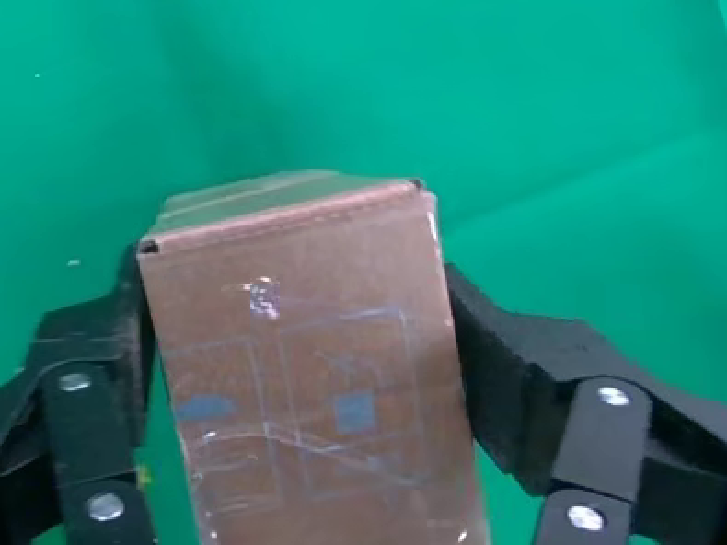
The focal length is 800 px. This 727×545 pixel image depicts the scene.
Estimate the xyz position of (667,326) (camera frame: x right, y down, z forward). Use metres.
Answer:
(0.167, 0.030, 0.481)

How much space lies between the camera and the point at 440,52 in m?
0.414

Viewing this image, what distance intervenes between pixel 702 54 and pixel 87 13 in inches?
12.65

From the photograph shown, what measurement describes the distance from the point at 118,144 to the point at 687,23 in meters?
0.304

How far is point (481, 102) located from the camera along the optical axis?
425 millimetres

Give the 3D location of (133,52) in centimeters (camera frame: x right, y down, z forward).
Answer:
(-11.0, -10.6, 37.0)

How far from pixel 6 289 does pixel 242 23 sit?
17.4cm

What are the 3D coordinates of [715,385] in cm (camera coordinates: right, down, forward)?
(19.8, 6.5, 49.7)

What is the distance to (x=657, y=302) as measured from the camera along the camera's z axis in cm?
47.7

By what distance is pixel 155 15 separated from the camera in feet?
1.212

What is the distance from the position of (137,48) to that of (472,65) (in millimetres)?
169

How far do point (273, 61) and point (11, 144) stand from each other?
0.436ft

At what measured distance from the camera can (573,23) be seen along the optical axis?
1.414 feet

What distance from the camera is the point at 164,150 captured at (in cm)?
38.4

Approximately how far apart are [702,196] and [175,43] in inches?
11.74

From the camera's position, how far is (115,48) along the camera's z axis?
368 mm

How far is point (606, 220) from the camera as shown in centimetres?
45.9

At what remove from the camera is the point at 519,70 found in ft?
1.404
